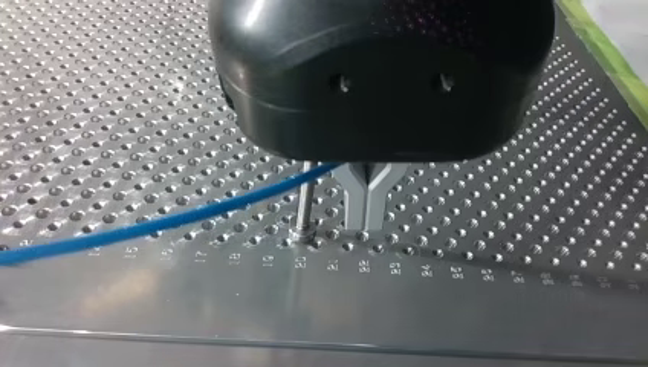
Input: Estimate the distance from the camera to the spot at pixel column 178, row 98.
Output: about 391 mm
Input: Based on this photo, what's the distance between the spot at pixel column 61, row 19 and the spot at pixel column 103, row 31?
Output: about 47 mm
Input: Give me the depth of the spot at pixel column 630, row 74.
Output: about 536 mm
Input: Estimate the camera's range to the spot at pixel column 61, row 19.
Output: about 461 mm
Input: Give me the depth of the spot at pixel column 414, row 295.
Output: about 279 mm
